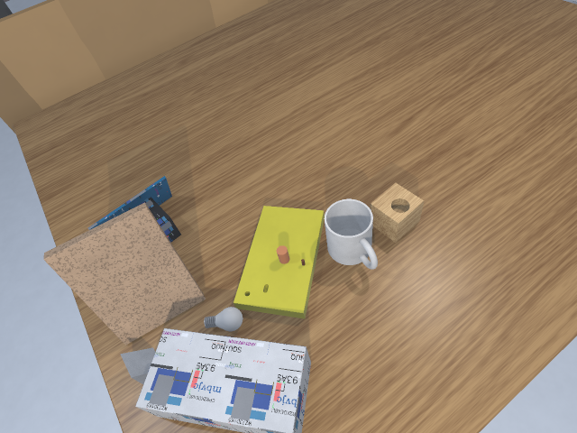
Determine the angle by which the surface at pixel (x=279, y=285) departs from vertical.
90°

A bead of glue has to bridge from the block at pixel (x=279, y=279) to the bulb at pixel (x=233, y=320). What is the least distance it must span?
6 millimetres

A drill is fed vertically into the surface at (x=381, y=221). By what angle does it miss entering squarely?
90°

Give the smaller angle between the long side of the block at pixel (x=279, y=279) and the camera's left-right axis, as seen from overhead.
78°

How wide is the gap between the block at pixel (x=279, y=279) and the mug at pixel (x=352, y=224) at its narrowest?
14 millimetres

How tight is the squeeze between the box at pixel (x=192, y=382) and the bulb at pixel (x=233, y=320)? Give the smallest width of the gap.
24 millimetres

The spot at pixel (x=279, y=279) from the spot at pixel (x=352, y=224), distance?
152 millimetres

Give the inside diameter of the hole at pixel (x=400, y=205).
28 millimetres

